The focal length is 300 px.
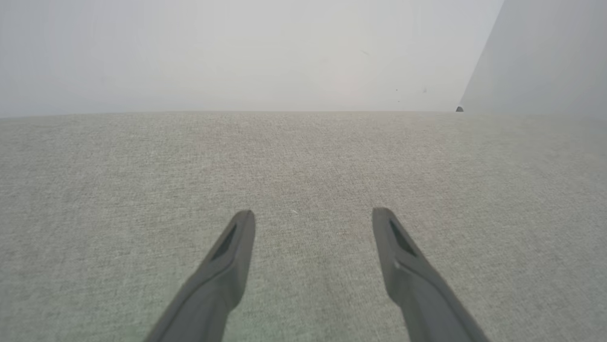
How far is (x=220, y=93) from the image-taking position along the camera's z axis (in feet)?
1.638

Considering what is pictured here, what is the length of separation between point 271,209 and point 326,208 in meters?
0.035

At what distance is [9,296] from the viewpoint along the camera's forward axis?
135 millimetres

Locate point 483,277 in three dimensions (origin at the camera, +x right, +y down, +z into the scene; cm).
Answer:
(10.3, 6.0, 16.2)

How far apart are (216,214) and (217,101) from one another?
366 mm

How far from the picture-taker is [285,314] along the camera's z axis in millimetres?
137

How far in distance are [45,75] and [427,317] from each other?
559mm

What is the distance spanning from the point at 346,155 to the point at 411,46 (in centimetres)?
40.2

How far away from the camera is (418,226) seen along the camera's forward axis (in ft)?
0.613

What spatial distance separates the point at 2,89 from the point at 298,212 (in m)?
0.504

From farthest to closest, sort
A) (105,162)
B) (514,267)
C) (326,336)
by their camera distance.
(105,162)
(514,267)
(326,336)

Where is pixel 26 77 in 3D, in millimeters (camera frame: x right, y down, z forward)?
(-393, -133, 415)

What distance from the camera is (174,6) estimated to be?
16.25 inches

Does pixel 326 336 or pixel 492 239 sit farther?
pixel 492 239

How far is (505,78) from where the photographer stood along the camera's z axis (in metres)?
0.579

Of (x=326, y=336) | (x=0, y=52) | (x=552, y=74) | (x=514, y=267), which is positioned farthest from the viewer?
(x=552, y=74)

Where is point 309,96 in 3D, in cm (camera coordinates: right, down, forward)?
(1.2, -14.0, 54.3)

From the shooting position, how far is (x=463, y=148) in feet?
0.909

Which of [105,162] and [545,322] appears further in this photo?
[105,162]

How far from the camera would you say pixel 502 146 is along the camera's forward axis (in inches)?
11.48

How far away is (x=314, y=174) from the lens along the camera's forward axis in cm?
22.1

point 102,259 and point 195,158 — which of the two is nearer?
point 102,259

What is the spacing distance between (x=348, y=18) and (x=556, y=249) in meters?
0.437
